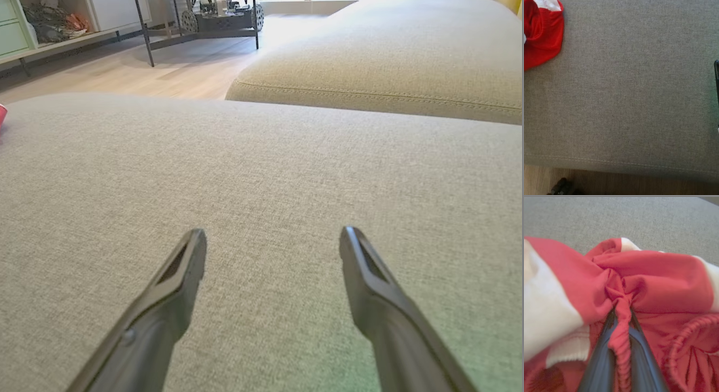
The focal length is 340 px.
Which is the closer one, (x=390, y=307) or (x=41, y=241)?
(x=390, y=307)

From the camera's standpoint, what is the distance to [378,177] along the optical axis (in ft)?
0.65

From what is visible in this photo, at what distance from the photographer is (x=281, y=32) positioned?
2823 mm

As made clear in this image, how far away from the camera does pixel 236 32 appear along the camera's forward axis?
2.44 metres

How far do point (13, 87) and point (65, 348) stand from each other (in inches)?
94.10

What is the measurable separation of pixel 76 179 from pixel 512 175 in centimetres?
27.5

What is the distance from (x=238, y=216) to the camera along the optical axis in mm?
177

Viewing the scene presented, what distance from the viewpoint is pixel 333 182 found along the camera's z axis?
7.74 inches

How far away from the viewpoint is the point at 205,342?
0.398 ft

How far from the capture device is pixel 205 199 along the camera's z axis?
7.63 inches

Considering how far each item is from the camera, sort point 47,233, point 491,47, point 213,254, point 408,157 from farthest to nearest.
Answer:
point 491,47
point 408,157
point 47,233
point 213,254

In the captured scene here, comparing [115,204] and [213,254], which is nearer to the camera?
[213,254]

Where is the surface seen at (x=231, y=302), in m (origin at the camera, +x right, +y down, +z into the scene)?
(-0.012, 0.043, 0.134)

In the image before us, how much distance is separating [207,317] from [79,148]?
8.03 inches

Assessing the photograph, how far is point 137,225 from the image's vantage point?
17.9cm

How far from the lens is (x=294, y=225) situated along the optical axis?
168mm

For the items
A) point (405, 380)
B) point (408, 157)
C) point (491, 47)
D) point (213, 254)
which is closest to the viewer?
point (405, 380)

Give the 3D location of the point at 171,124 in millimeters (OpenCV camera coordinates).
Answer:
(-79, -63, 302)

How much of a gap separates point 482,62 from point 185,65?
187.2 centimetres

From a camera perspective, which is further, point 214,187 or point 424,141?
point 424,141

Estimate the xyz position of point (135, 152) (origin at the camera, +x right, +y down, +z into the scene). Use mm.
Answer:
(-94, -32, 255)

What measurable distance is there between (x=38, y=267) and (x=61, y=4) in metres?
2.87

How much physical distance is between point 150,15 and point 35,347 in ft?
10.45
